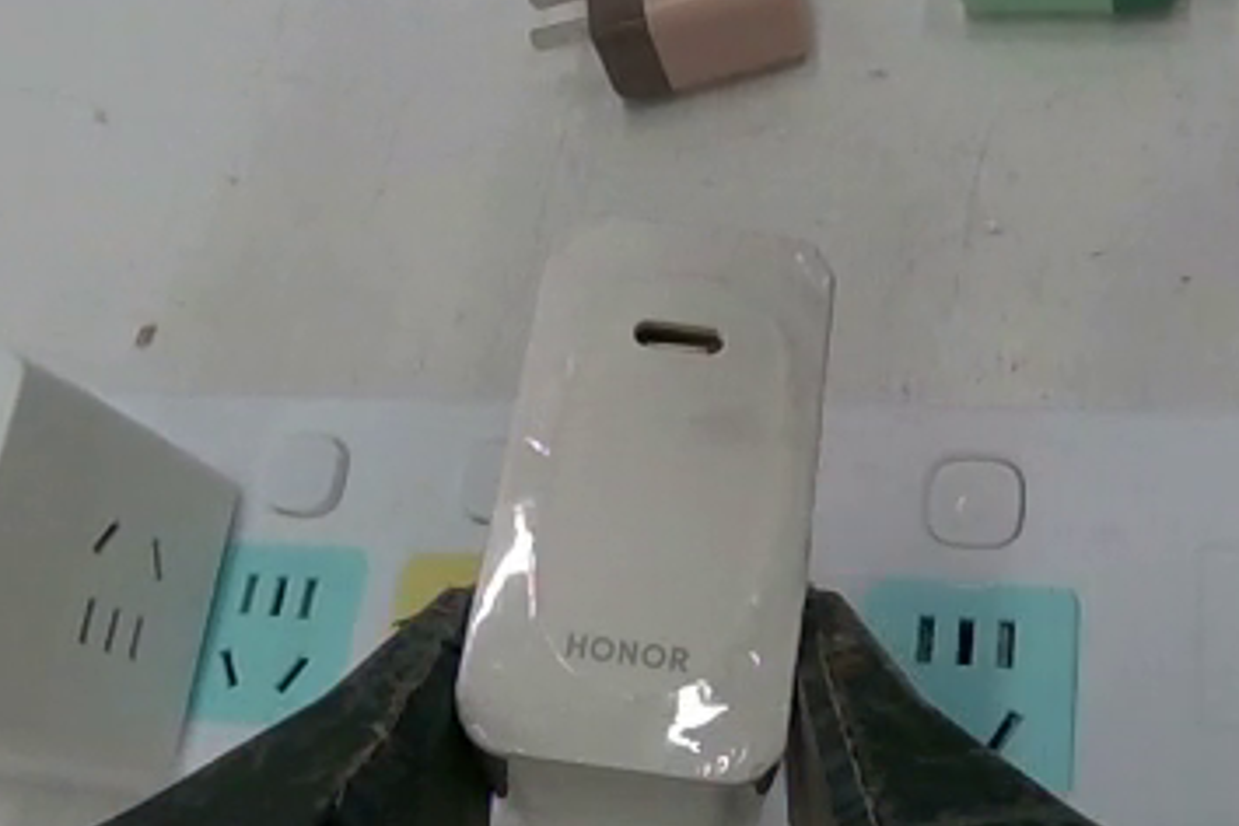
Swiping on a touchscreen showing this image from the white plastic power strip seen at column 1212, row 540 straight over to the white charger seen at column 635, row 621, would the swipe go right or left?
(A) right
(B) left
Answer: B
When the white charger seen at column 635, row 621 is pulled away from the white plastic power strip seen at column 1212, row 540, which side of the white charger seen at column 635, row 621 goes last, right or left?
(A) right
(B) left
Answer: A
